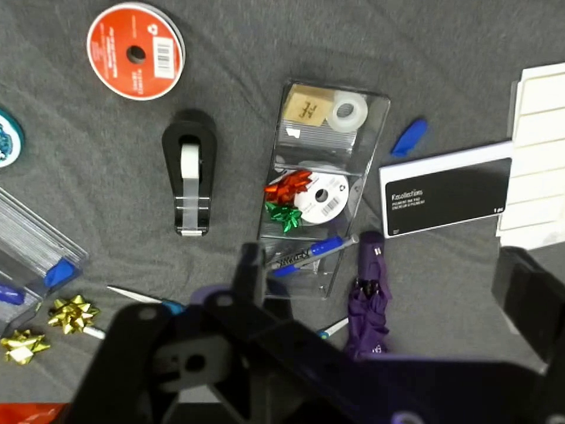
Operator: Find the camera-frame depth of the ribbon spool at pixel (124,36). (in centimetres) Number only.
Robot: 45.9
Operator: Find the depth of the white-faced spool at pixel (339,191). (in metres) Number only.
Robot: 0.597
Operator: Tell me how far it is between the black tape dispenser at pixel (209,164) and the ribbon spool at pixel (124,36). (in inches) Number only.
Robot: 6.4
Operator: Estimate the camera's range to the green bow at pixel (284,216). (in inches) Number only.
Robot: 23.1
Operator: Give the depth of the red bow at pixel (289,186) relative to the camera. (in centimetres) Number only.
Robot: 55.9
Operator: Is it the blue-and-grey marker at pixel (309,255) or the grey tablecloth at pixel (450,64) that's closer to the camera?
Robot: grey tablecloth
